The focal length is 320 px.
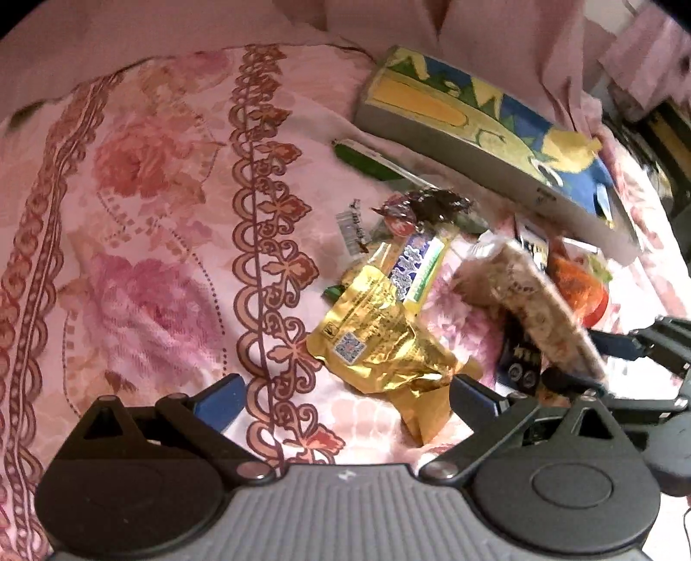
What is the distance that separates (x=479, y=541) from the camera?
0.038 m

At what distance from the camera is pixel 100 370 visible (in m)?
0.121

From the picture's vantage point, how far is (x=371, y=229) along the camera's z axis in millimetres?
205

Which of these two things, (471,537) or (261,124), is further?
(261,124)

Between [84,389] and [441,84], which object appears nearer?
[84,389]

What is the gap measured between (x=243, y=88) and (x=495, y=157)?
0.233m

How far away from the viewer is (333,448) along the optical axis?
14.7 cm

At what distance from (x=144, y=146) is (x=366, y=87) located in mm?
203

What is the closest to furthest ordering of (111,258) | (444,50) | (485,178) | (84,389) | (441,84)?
1. (84,389)
2. (111,258)
3. (485,178)
4. (441,84)
5. (444,50)

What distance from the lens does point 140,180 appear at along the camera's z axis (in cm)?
17.5

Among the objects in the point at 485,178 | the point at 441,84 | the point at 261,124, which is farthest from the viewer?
the point at 441,84

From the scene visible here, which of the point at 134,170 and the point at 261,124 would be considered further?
the point at 261,124

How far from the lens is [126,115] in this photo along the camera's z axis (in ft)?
0.624

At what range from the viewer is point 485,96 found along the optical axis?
0.367 meters

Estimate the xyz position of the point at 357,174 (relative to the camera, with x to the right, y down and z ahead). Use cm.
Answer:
(0.7, -9.6, 23.2)

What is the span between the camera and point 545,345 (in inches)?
7.37

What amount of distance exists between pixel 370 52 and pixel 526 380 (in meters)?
0.451

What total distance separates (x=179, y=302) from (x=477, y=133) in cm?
34.8

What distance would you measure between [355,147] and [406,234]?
84 millimetres

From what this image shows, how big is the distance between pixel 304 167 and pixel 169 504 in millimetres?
221

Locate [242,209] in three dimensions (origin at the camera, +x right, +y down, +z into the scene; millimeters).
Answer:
(-67, -58, 191)

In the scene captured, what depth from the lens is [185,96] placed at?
0.217 metres

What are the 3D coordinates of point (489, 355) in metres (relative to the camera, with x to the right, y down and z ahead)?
(0.098, 0.038, 0.203)
